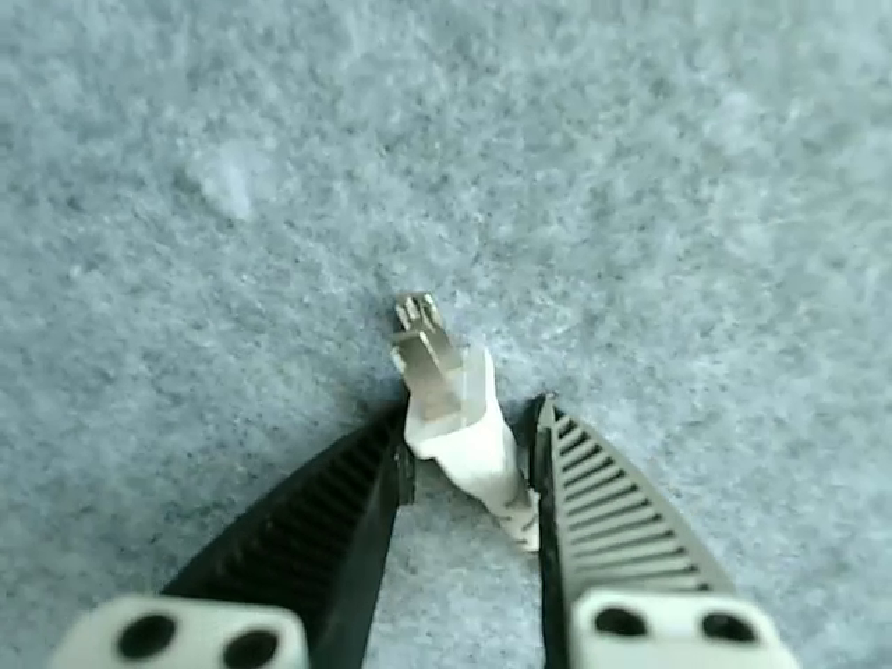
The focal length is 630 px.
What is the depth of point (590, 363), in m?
0.126
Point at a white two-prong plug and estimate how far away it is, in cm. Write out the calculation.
Position in the image: (456, 428)
Edges: (407, 442), (500, 413)
Apparent size = √((500 − 407)² + (442 − 413)²) = 97 px
Actual size ≈ 1.7 cm
Depth = focal length × actual size ÷ apparent size = 630 × 1.7 ÷ 97 = 11.0 cm
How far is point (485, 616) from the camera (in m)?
0.162
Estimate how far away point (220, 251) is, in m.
0.116
